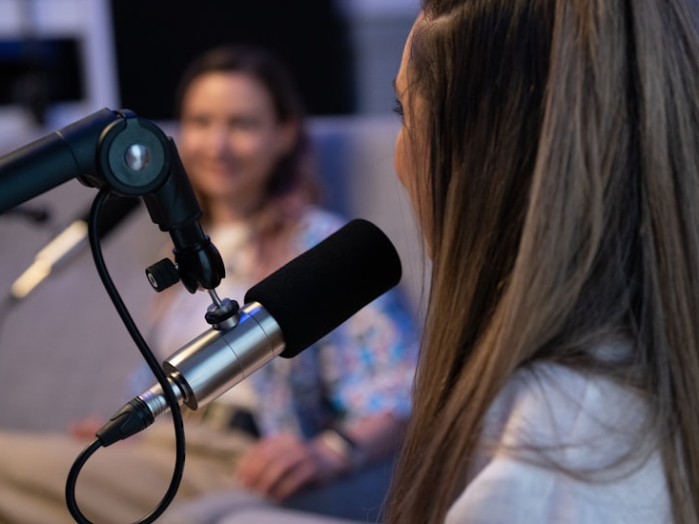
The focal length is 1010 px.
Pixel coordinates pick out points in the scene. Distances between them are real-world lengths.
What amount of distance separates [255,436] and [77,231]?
623 millimetres

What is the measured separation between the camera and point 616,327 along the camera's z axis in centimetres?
62

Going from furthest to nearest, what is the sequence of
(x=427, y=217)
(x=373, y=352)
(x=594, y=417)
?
(x=373, y=352), (x=427, y=217), (x=594, y=417)

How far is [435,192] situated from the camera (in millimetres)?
686

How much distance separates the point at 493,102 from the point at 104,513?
960 mm

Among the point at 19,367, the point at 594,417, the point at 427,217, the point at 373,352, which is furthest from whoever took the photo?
the point at 19,367

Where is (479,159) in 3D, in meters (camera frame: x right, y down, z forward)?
(0.08, -0.06, 0.64)

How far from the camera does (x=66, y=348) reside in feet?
6.34

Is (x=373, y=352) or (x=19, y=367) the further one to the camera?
(x=19, y=367)

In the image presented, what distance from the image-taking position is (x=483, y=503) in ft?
1.87

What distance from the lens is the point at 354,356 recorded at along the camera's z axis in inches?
64.6

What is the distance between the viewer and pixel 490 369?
595mm

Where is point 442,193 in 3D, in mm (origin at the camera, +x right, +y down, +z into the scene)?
(63, -46, 681)

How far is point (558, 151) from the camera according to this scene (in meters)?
0.60

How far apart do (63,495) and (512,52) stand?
1013 millimetres

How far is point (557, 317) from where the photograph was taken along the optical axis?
0.60 metres

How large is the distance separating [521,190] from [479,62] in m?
0.09

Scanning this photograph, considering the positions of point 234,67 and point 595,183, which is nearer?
point 595,183

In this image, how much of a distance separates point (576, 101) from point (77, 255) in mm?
718

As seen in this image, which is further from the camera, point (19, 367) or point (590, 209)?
point (19, 367)

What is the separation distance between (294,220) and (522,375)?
1.24 m

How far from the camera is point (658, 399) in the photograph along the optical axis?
0.60 m

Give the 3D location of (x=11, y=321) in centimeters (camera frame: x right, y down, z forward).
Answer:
(-68, 12, 201)
